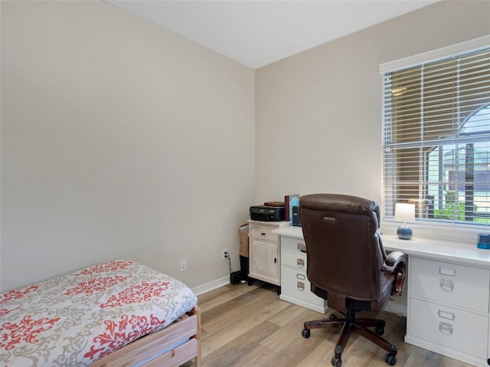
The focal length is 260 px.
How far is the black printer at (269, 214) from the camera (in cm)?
298.2
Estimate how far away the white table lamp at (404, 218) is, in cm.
227.3
